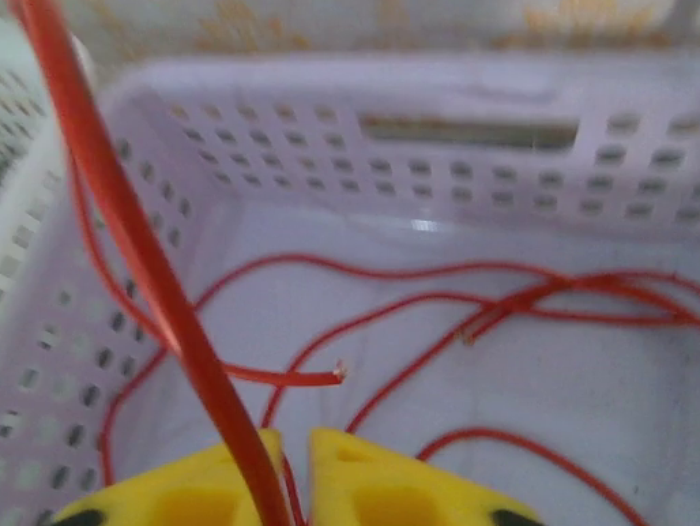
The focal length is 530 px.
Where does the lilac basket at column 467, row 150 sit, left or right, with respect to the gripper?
Right, judging by the image.

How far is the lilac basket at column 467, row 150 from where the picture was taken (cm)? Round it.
The lilac basket at column 467, row 150 sits about 18 centimetres away.

